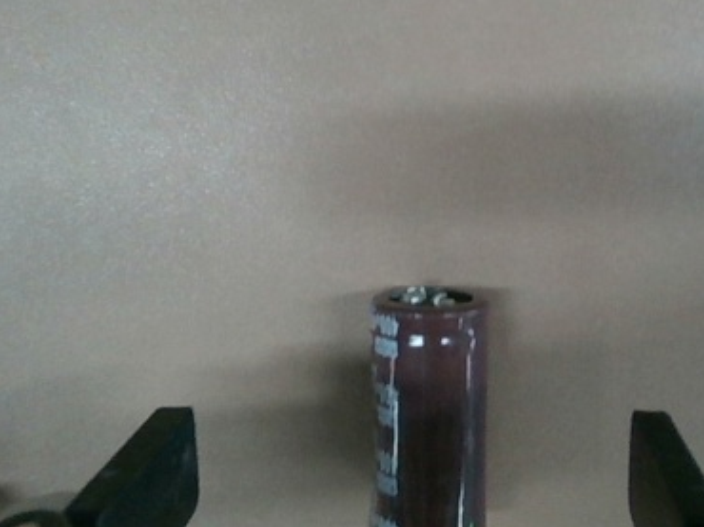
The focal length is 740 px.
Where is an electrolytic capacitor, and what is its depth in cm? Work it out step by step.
Location: (429, 330)
Endpoints: (377, 426), (484, 426)
Span in pixels = 484 - 377 = 107 px
Actual span ≈ 2.6 cm
Depth = focal length × actual span / span in pixels = 740 × 2.6 / 107 = 18.0 cm
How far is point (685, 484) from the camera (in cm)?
12.0
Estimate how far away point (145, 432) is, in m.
0.14
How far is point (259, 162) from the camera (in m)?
0.20
